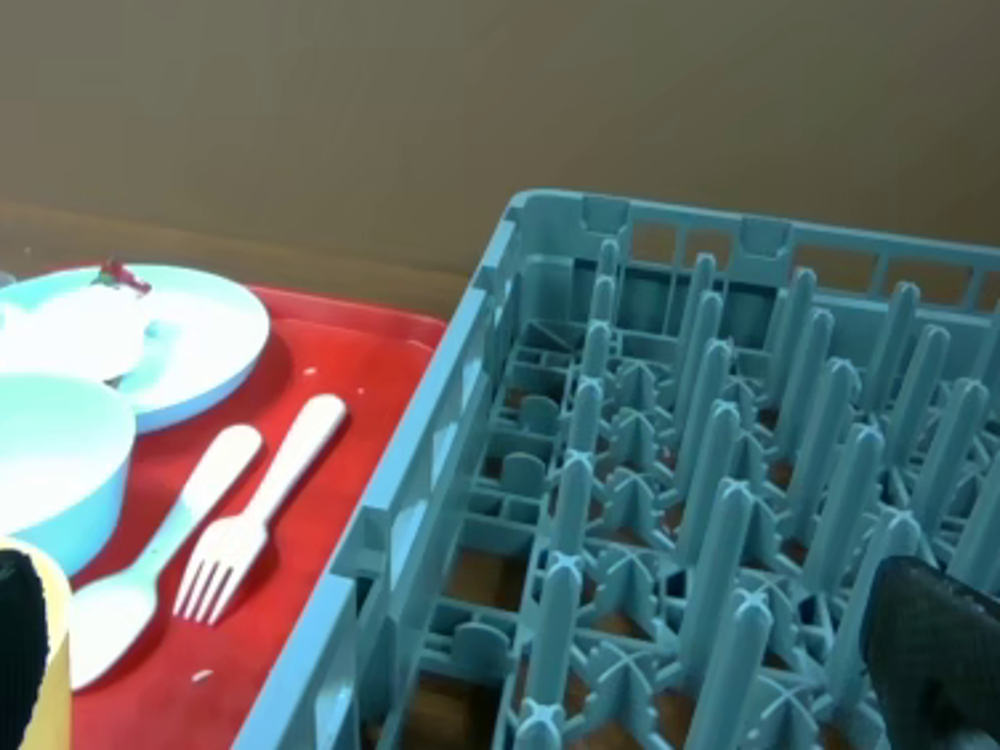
[request] For a straight-on approach to the white spoon near (118, 599), what lateral and vertical repositioning does the gripper need first? Roughly is fine.
[reply] 13 centimetres left / 18 centimetres down
[request] Tell the distance of the fingers tips to the white fork near (235, 538). Roughly is fine.
[reply] About 29 centimetres
[request] I need to line up with the red tray near (347, 349). How far sideways? Roughly is fine.
[reply] 7 centimetres left
[request] how far is the white spoon near (118, 599) in front of gripper along the direction its pointing
Roughly is fine.
[reply] About 18 centimetres
[request] Give me the range from the camera to the red tray near (347, 349). Roughly is fine.
[reply] About 53 centimetres
